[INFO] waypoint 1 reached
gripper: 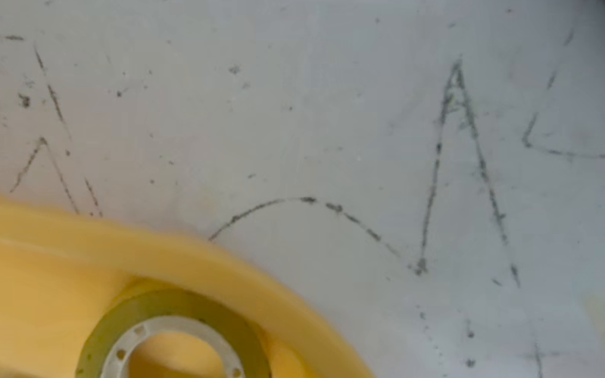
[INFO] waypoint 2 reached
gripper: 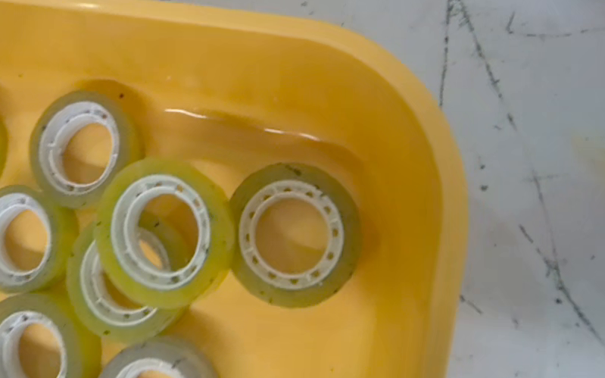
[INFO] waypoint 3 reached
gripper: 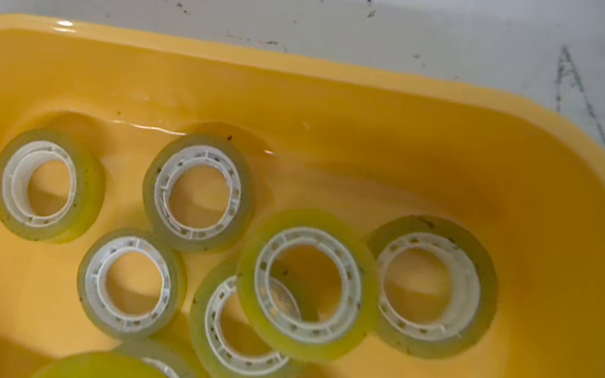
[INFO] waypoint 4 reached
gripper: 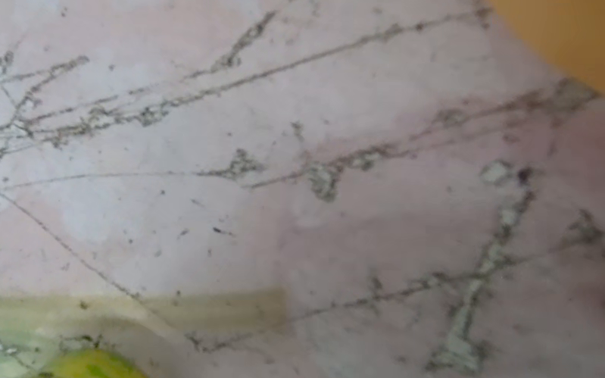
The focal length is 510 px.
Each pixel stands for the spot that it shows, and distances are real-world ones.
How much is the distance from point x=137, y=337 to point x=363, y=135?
6.6 cm
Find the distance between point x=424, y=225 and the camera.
10.9 cm
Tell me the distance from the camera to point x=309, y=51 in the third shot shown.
23.2 cm
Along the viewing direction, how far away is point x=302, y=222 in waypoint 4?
11.1 cm
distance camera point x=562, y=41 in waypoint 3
23.6 cm
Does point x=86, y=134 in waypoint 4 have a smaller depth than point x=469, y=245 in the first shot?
yep
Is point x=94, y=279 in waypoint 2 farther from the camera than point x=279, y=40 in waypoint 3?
nope
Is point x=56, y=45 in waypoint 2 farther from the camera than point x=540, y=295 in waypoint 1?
yep
